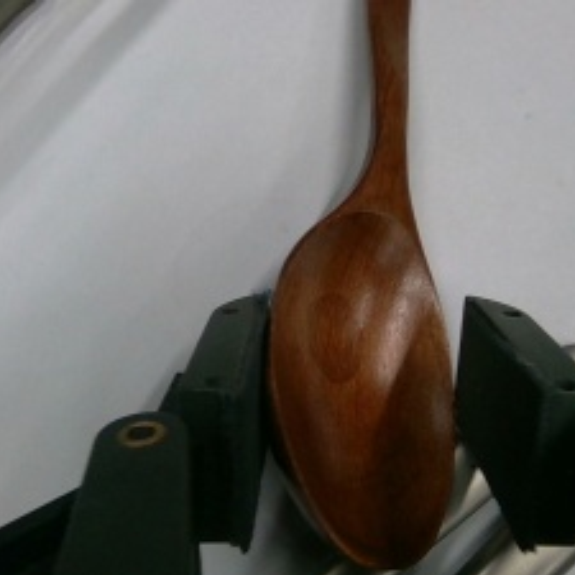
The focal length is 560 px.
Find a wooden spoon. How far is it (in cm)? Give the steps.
Location: (359, 366)
Endpoints: (274, 296), (429, 278)
Span in pixels = √((429 − 274)² + (296 − 278)²) = 156 px
Physical span ≈ 2.7 cm
Distance from the camera = focal length × physical span / span in pixels = 560 × 2.7 / 156 = 9.7 cm
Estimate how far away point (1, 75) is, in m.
0.145
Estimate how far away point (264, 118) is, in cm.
14.3
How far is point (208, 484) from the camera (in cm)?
6.9
